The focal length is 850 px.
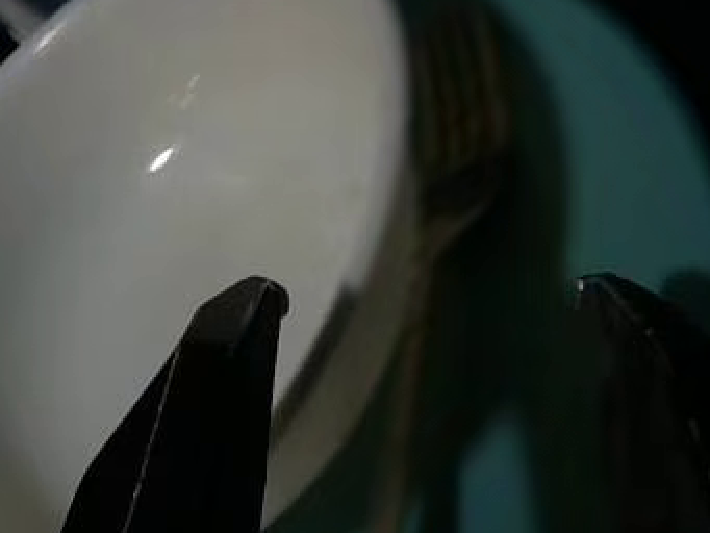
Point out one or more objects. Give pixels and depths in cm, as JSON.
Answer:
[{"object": "fork", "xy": [459, 198], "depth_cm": 16.2}, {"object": "white bowl", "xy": [117, 296], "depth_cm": 20.8}, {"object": "teal plate", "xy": [619, 171], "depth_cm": 15.5}]

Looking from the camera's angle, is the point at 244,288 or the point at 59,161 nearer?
the point at 244,288

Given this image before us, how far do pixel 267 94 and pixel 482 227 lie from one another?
0.217 ft

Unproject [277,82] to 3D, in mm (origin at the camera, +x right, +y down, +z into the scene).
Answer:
(-18, -43, 195)

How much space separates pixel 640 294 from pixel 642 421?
2.0 centimetres

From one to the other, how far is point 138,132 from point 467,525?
0.434 ft

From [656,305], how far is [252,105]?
129 millimetres

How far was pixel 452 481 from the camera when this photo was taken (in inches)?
5.62

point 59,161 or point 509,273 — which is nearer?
point 509,273

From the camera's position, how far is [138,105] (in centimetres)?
21.5

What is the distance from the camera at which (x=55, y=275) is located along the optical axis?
0.700 ft

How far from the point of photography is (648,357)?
8.6cm

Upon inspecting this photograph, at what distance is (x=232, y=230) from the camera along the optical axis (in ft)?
0.648

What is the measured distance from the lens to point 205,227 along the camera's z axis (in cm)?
20.4

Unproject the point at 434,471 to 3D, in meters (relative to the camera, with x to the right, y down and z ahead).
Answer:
(0.013, 0.034, 0.145)

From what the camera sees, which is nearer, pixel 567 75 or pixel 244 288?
pixel 244 288

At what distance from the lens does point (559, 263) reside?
15.1 cm

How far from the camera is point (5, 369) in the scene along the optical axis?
0.669 ft
